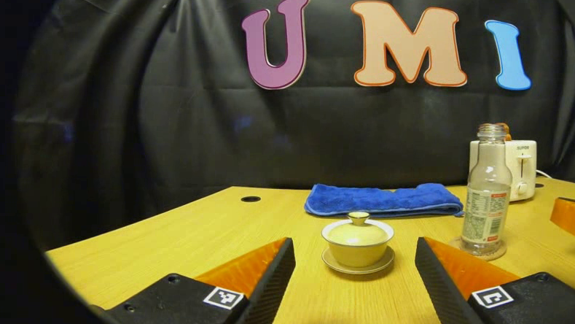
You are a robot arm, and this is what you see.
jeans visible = no
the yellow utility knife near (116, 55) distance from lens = not in view
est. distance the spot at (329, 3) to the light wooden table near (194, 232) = 30.2 inches
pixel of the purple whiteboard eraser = not found
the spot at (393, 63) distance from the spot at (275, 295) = 25.8 inches
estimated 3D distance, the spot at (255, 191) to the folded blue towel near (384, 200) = 15.2 inches
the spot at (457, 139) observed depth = 20.6 inches
